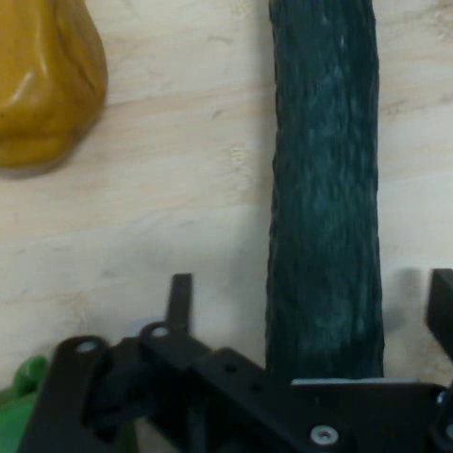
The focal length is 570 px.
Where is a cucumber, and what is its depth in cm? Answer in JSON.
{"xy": [324, 283], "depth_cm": 17.0}
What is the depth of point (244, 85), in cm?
22.2
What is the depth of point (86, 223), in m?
0.22
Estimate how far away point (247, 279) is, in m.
0.21
